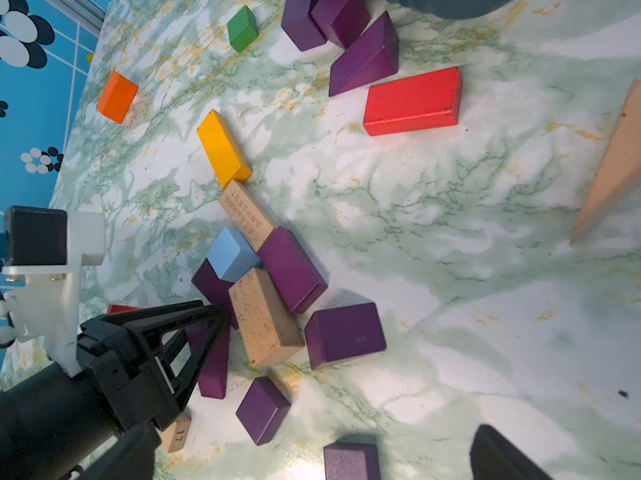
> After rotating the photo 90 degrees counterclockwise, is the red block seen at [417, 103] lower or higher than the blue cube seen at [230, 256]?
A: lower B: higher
B
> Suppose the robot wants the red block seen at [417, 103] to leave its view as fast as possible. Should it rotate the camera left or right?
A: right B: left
B
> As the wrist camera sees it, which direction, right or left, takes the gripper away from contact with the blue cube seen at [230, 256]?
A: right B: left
A
